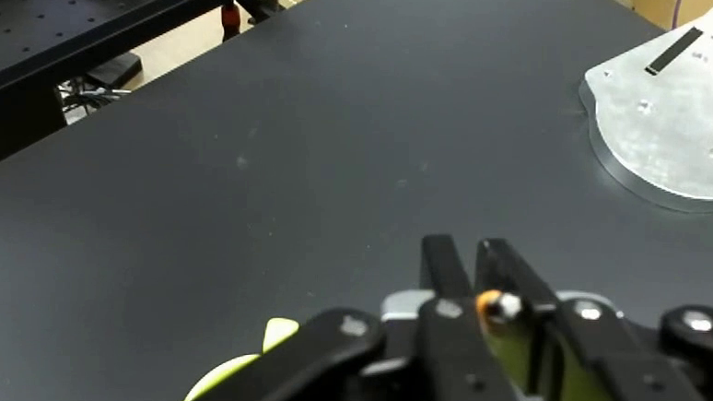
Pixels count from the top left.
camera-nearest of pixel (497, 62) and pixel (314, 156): Pixel (314, 156)
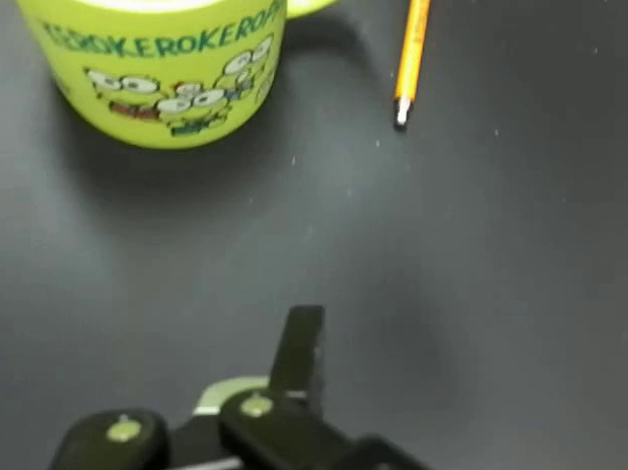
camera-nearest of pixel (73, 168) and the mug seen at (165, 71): The mug seen at (165, 71)
